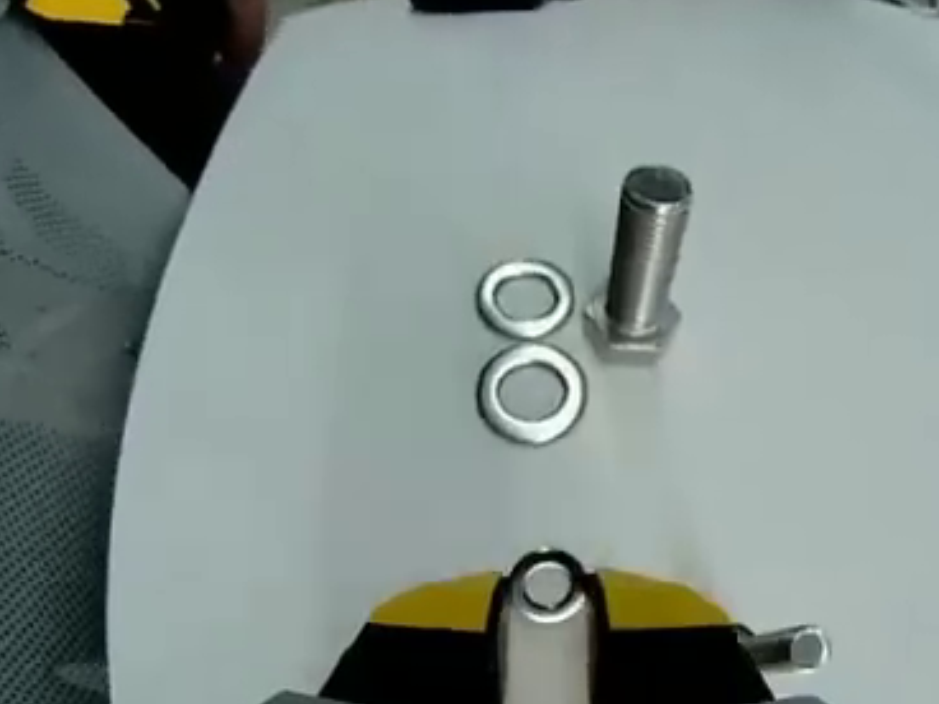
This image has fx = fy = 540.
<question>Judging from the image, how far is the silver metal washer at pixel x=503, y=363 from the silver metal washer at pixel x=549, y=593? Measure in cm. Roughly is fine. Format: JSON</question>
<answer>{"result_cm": 8}</answer>
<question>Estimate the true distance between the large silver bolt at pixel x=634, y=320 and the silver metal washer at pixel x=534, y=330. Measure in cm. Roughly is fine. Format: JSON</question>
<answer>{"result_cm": 4}</answer>
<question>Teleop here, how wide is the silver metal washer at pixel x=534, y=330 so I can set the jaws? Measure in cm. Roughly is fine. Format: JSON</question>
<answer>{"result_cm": 3}</answer>
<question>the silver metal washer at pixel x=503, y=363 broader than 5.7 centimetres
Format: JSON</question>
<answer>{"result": false}</answer>
